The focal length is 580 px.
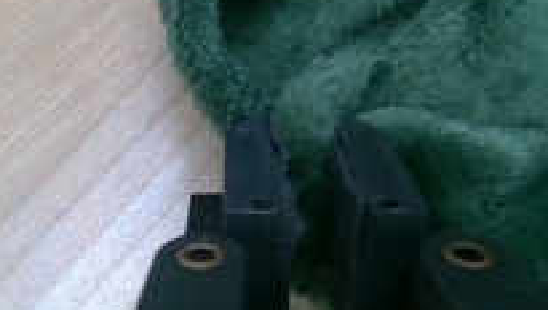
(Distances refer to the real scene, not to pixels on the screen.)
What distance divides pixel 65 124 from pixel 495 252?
0.397 ft

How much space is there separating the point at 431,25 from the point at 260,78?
3.5 cm

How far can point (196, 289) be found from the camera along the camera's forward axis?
0.216 ft

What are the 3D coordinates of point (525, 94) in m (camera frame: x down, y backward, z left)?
(-0.012, -0.116, -0.049)

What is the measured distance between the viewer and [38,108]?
0.157 m

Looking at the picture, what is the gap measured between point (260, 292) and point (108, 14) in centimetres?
11.6

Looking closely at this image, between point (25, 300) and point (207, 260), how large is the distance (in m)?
0.093

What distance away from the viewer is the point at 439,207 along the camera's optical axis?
94mm

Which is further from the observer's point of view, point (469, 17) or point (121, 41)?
point (121, 41)

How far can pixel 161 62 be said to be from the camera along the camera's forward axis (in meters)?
0.165

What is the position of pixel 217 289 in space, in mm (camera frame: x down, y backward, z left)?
(15, -66, 6)

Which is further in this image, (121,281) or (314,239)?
(121,281)

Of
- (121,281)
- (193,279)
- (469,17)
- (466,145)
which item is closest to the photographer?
(193,279)

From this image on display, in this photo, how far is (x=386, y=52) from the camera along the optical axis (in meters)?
0.105

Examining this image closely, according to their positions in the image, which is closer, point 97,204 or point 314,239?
point 314,239

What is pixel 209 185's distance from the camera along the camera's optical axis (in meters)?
0.157

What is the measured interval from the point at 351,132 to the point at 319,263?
2.2 cm

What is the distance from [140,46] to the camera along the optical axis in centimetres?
16.5

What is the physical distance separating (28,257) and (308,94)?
0.305 ft

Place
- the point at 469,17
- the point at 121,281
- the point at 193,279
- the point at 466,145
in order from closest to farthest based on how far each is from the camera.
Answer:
the point at 193,279
the point at 466,145
the point at 469,17
the point at 121,281

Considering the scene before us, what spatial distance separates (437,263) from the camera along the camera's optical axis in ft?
0.226

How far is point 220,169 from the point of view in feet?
0.521

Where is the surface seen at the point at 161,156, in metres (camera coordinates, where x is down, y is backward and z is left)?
(0.000, -0.158, 0.031)
